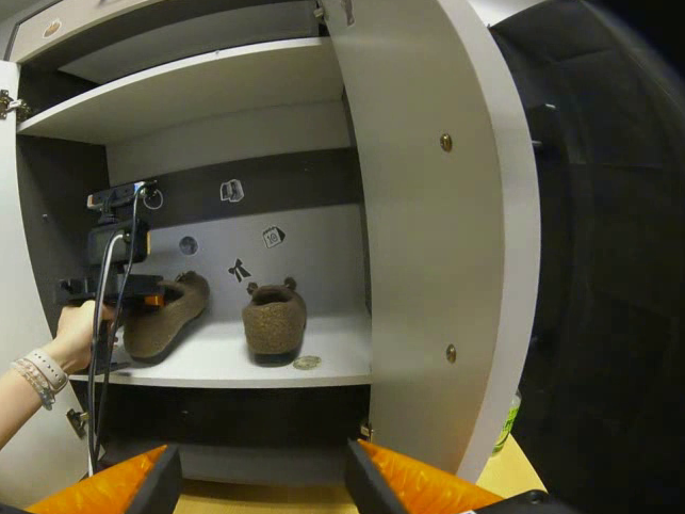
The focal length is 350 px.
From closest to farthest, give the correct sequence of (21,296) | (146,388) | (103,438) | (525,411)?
1. (21,296)
2. (103,438)
3. (146,388)
4. (525,411)

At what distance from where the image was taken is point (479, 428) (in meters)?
0.110

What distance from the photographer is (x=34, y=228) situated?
0.354 m

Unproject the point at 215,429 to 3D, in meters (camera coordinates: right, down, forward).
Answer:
(-0.203, 0.333, 0.479)

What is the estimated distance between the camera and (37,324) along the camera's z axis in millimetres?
325

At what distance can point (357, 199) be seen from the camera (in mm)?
642

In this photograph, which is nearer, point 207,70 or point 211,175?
point 207,70

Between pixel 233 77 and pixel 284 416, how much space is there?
2.075 feet

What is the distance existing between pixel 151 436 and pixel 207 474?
15.0cm

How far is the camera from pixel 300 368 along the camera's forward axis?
40.7 centimetres

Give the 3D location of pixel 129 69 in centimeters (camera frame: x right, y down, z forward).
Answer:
(-41.0, -49.0, 52.3)

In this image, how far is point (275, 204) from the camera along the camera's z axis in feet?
2.083

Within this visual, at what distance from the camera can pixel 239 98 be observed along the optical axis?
516 mm

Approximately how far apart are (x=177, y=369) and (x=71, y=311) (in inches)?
6.86

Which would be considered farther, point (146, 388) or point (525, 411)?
point (525, 411)

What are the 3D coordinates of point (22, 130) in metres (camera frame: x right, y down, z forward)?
(-0.456, -0.254, 0.310)

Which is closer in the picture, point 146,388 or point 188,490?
point 188,490

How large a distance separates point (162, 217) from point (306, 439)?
0.554 meters

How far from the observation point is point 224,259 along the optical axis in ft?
2.113

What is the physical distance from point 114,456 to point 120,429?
0.083 meters

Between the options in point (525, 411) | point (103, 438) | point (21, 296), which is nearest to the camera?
point (21, 296)

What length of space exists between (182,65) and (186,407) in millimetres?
656

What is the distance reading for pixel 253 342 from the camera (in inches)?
16.86
